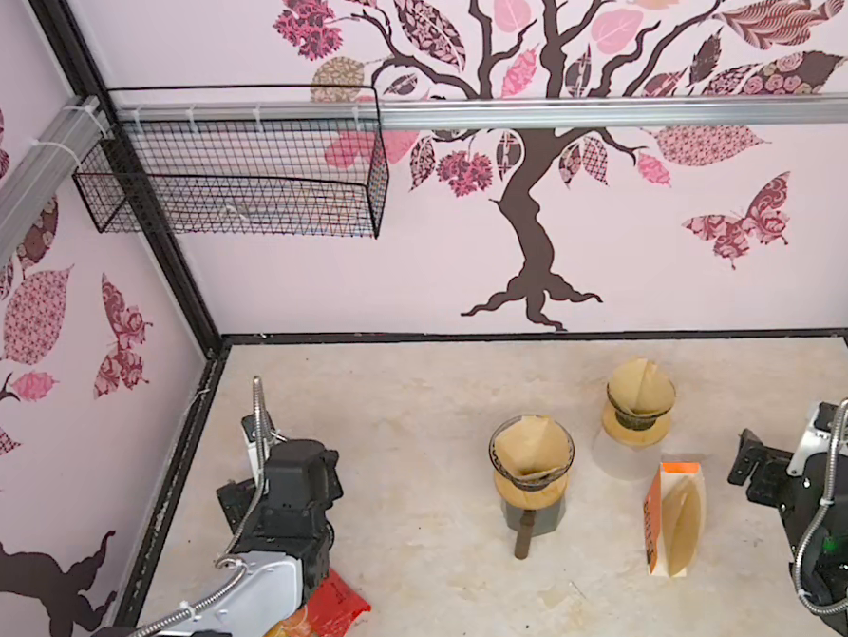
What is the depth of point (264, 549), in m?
0.66
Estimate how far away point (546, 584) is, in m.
0.94
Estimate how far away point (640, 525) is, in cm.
100.0
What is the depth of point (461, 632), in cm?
90.1
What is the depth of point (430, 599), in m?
0.93
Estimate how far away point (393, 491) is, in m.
1.04
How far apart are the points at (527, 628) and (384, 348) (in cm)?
56.4
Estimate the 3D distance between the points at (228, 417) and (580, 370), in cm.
58.5
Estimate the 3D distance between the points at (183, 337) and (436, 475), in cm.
52.7
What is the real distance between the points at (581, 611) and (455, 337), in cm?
54.9
